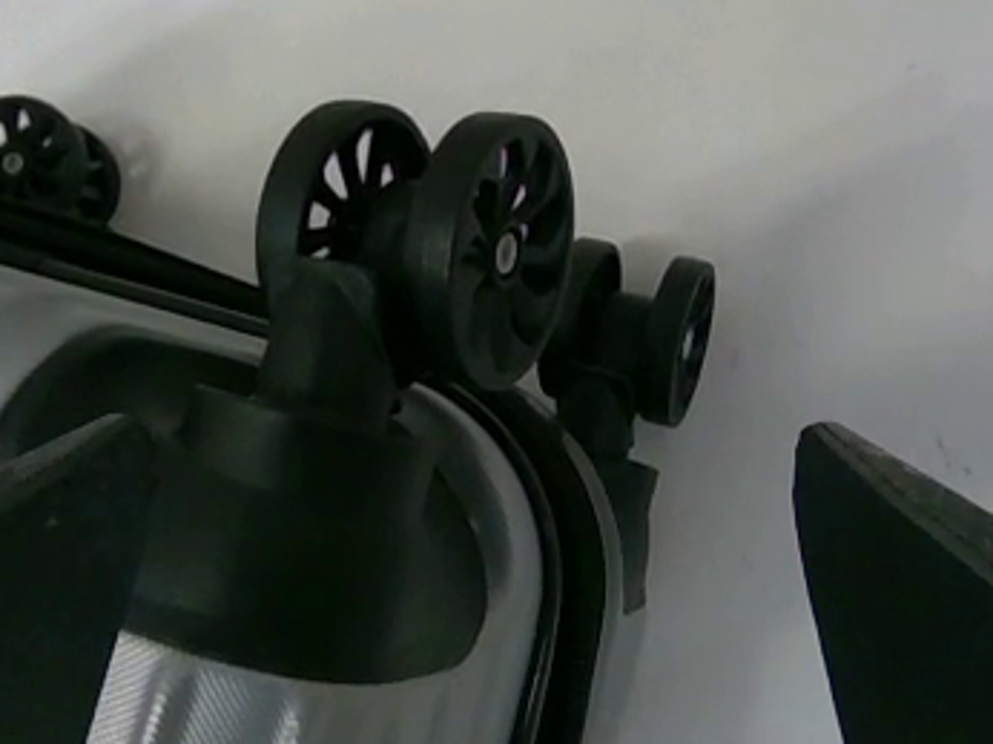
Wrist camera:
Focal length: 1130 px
**With one ping from a sonar on the camera, would it pick up the echo off the dark wheel @ 342,173 before the one off the caster wheel @ 15,150?**
yes

**To stop the dark wheel @ 342,173 from being pushed sideways into the caster wheel @ 15,150, which side of the dark wheel @ 342,173 should a stopper go on, left or right, as the camera sees it?**
left

**Should the gripper head left in the camera's view if it wants to get sideways closer to the caster wheel @ 15,150?**
yes

**Would it be accurate to say the dark wheel @ 342,173 is farther from the camera than the caster wheel @ 15,150?**
no

